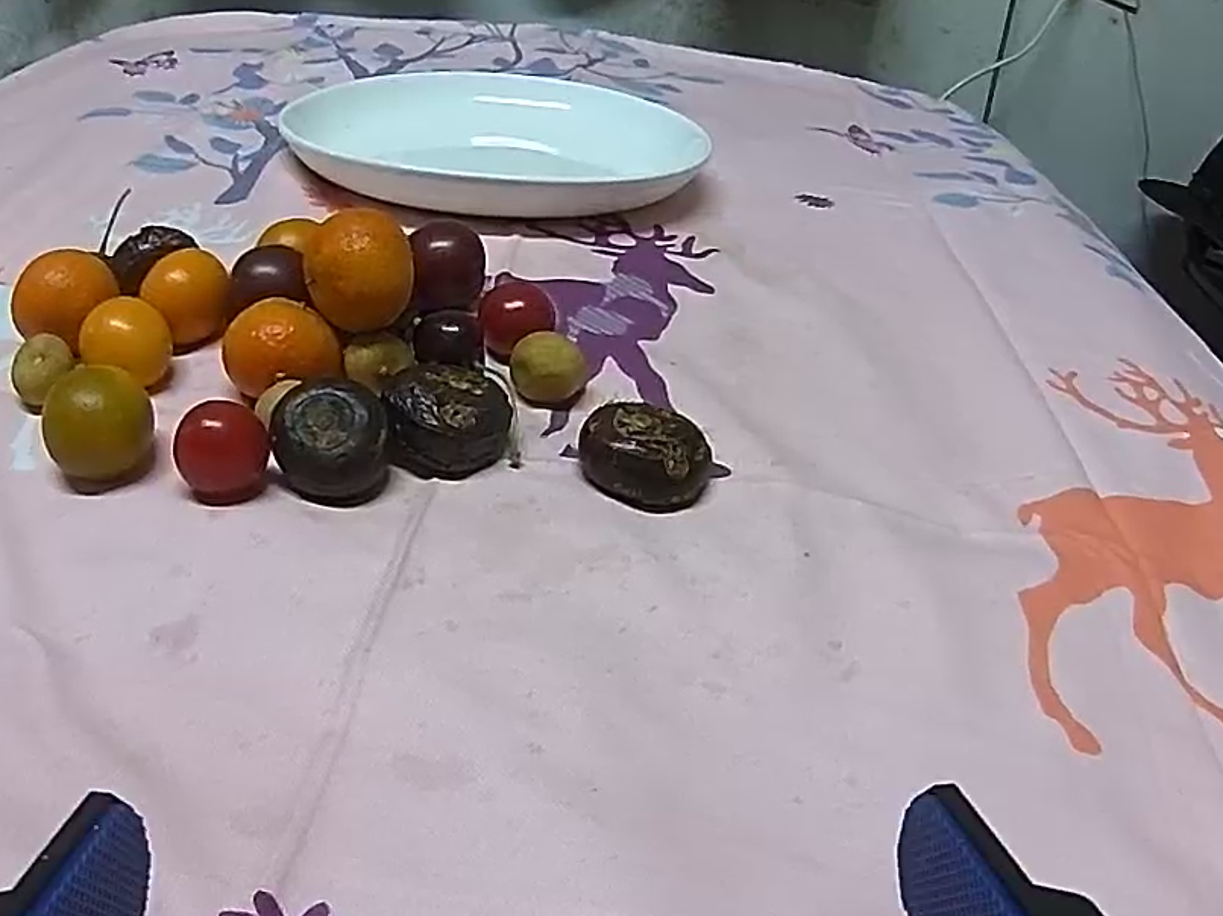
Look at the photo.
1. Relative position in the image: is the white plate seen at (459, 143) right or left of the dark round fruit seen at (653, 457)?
Left.
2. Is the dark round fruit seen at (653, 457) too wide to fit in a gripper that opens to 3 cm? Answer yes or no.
Yes.
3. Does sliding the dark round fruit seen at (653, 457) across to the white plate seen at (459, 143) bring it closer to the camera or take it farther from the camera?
Farther.
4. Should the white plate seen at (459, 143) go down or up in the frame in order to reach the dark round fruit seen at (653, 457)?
Down.
